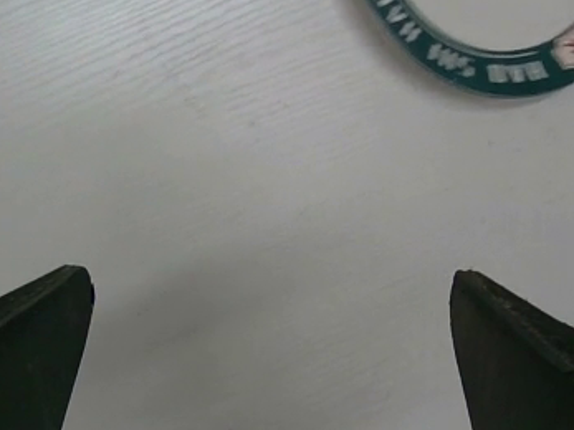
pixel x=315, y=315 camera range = 14.0 inches
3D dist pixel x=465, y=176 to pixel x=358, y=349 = 4.5 inches
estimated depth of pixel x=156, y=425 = 13.8 inches
